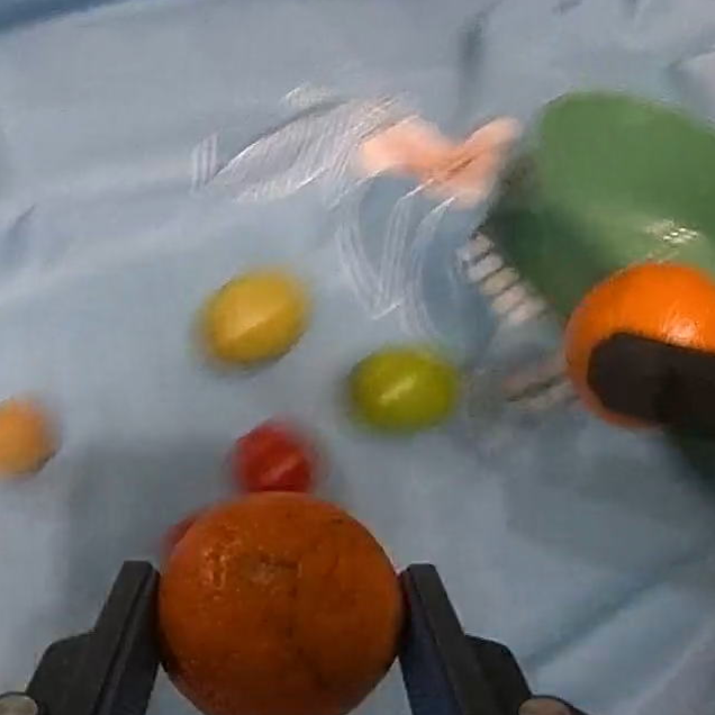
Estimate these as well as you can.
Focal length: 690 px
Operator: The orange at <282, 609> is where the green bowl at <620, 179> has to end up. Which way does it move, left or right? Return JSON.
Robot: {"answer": "left"}
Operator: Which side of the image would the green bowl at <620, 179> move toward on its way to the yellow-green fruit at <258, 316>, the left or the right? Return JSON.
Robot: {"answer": "left"}
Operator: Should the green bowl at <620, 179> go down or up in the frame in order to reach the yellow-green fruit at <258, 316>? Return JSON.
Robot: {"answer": "down"}
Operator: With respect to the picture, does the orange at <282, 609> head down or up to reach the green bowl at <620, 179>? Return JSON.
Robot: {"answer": "up"}
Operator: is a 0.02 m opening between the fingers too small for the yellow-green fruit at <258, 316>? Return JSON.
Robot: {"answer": true}
